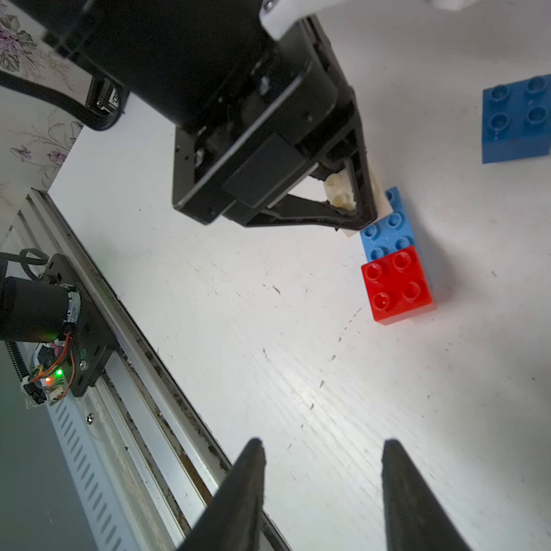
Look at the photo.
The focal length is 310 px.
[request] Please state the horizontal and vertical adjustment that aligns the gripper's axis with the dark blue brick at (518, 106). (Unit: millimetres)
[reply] right: 103, up: 90
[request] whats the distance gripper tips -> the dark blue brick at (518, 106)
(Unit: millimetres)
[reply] 182
